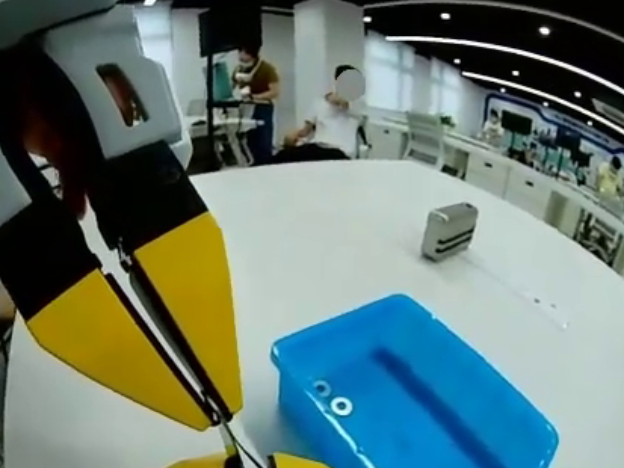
Which is nearer to us in this shot, point (123, 153) or point (26, 373)?
point (123, 153)
which is nearer, point (221, 295) or point (260, 397)
point (221, 295)
Where along the depth axis is point (375, 411), counting from the camera? Use cm. Number only.
20.3
how far away is point (38, 335) from the camera in this shot
Use cm. Number only.
4.7
Camera distance of point (454, 91)? Use cm. Number only.
532.7
Distance, point (260, 397) to point (221, 295)? Use cm. Number only.
16.9
Distance of point (26, 373) relative to point (123, 153)? Use cm. Number only.
26.1
